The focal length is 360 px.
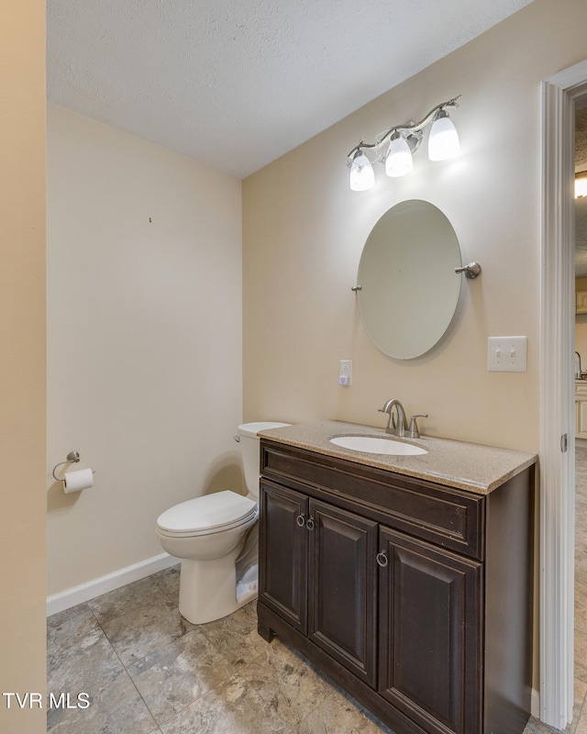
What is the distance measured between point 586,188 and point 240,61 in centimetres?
221

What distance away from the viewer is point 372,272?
1.72 m

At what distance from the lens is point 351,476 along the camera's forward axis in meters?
1.22

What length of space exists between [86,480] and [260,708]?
120 cm

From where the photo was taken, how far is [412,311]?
157 centimetres

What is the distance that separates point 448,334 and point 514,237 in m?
0.41

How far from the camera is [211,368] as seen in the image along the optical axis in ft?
7.68

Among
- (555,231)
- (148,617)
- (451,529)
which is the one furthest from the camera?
(148,617)

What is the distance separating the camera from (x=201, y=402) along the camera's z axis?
229 cm

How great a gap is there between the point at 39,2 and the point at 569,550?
1.96 meters

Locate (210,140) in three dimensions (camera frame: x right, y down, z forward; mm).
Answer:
(-460, -1254, 2018)

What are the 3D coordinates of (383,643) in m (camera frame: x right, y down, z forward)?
(0.28, 0.86, 1.12)

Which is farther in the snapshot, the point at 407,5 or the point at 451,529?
the point at 407,5

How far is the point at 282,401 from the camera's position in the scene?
2.20 meters

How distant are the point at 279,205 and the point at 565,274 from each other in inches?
61.1

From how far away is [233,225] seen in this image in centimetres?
243

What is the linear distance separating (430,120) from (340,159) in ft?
1.69

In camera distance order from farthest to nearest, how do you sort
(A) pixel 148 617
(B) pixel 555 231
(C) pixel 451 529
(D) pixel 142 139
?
(D) pixel 142 139, (A) pixel 148 617, (B) pixel 555 231, (C) pixel 451 529

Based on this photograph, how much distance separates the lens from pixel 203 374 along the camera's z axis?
7.55 ft

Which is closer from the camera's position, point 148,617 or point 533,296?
point 533,296

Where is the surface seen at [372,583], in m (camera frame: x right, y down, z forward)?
(0.25, 0.69, 1.15)

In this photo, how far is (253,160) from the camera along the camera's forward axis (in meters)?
2.21

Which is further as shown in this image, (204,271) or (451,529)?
(204,271)
